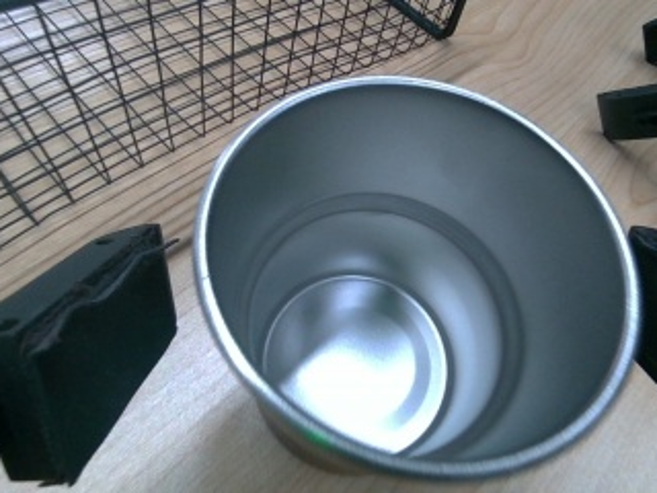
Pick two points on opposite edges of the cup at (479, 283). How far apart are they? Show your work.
True span ~ 7.0 cm
Edges: (194, 253), (639, 301)
Span in pixels = sqrt((639 - 194)**2 + (301 - 253)**2) = 448 px
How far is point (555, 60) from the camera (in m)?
0.259
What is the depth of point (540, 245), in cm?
10.6
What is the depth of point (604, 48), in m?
0.273
